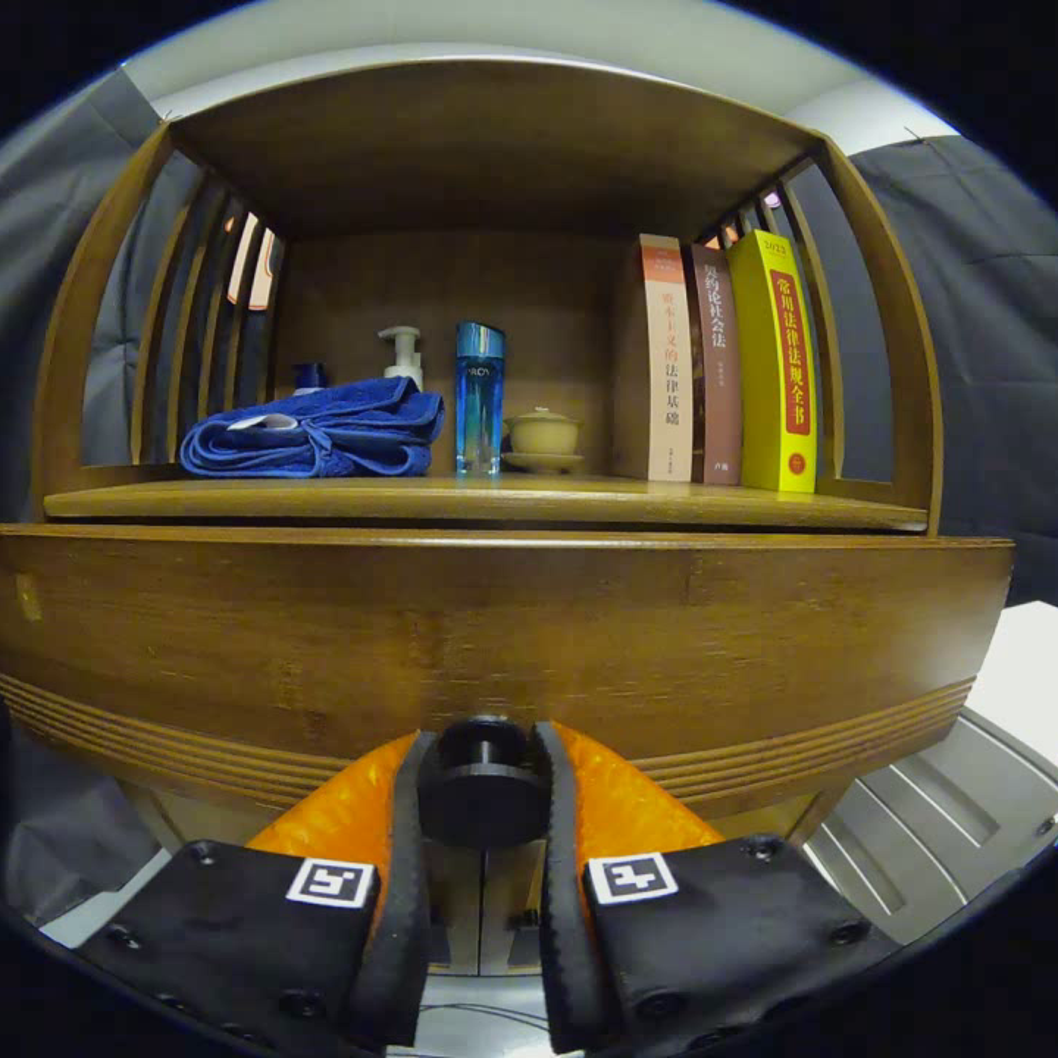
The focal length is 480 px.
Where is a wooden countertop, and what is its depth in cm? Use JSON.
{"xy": [848, 512], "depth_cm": 22.1}
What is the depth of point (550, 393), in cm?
57.9
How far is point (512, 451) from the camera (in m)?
0.549
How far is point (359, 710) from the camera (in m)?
0.160
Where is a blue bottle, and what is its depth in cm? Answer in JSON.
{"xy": [479, 397], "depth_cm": 52.2}
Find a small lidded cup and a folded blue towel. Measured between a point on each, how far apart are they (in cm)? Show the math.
Small lidded cup: pixel (542, 437), depth ≈ 50.1 cm
Folded blue towel: pixel (313, 434), depth ≈ 31.2 cm
Difference in the image plane ≈ 18.7 cm
Depth difference = 50.1 - 31.2 = 18.9 cm
Straight-line distance = √(difference in the image plane² + depth difference²) = √(18.7² + 18.9²) = 26.6 cm
